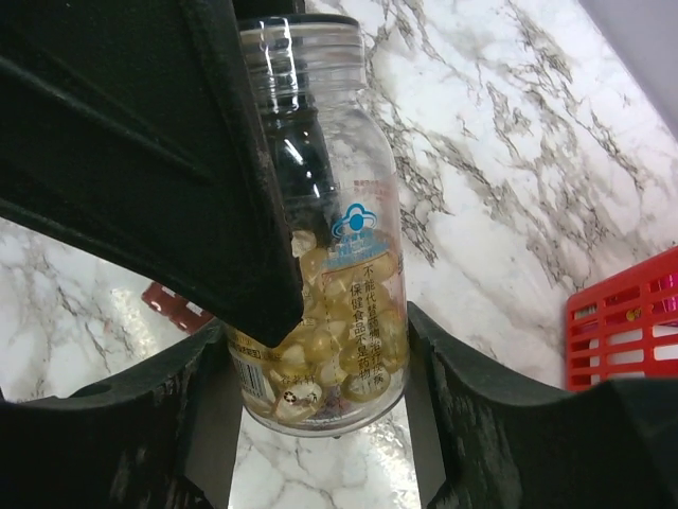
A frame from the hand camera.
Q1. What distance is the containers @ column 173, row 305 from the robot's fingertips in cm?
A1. 23.3 centimetres.

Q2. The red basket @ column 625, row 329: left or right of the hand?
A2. Right.

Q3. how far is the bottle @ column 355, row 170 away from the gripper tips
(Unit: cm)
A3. 6.4 centimetres.

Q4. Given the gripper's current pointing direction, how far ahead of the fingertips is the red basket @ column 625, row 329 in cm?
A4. 7.0 centimetres.

